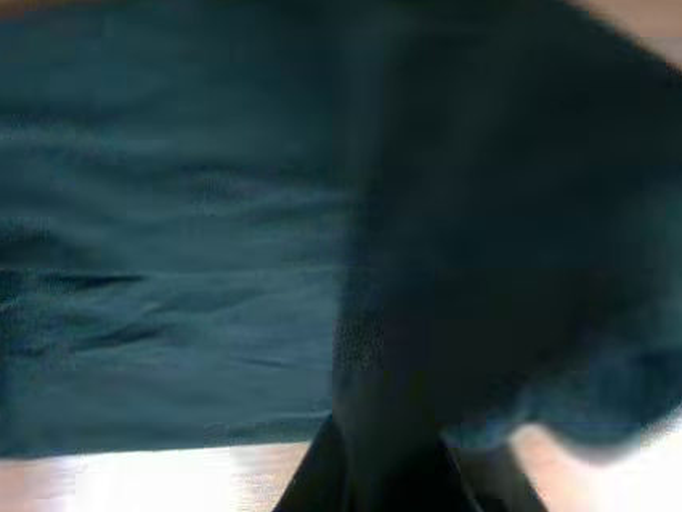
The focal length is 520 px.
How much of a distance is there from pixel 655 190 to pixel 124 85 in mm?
251

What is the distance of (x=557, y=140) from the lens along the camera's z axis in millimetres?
218

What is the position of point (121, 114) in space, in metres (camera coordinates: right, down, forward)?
(-0.108, -0.070, 0.263)

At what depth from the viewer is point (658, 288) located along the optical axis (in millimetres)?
225

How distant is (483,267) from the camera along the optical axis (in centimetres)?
24.1

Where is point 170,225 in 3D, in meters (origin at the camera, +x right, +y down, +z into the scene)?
(-0.086, -0.016, 0.272)

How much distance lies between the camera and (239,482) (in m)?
0.32

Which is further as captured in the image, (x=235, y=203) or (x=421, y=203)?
(x=235, y=203)

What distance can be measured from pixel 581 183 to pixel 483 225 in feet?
0.15

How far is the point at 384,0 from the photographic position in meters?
0.22

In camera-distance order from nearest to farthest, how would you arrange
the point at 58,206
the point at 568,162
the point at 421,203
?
the point at 568,162, the point at 421,203, the point at 58,206

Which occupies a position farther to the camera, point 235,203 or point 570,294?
point 235,203

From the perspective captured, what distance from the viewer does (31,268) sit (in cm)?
29.6

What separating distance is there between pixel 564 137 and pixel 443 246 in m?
0.07

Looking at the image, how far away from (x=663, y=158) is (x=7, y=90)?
0.31 metres

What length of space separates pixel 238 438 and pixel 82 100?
20.0 cm

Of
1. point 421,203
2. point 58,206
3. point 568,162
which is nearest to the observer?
point 568,162

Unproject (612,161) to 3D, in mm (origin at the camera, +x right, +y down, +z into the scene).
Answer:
(117, -41, 215)

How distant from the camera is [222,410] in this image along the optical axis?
30.2 cm

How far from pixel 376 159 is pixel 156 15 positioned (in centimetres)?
12.1

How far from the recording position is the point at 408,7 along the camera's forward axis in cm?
21.6

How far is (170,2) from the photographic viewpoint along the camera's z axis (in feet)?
0.79

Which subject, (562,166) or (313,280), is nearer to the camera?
(562,166)
